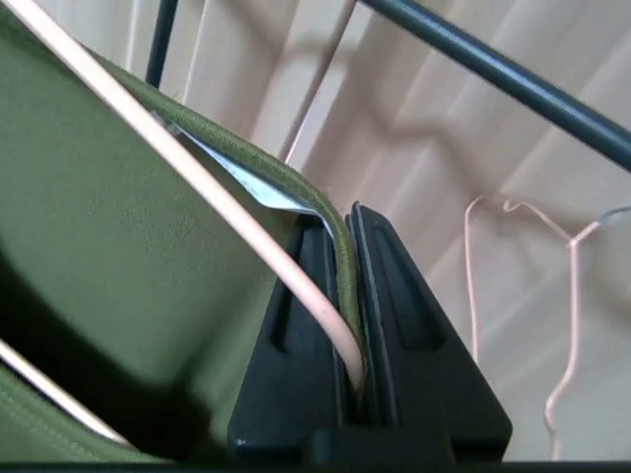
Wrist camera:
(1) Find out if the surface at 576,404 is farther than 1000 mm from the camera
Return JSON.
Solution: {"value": false}
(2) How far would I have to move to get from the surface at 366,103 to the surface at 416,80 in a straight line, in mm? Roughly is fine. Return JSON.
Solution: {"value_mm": 72}
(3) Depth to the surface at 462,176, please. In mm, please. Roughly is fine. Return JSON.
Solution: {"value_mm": 546}
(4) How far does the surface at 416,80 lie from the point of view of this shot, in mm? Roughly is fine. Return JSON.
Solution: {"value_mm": 521}
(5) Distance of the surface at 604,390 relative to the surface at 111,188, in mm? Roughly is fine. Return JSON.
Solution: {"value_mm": 694}
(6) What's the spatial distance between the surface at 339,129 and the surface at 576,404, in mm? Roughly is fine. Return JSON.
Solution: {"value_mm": 532}
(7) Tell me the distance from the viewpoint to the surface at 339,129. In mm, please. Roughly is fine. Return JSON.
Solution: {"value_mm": 603}
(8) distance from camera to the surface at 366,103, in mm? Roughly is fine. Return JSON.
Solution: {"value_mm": 564}
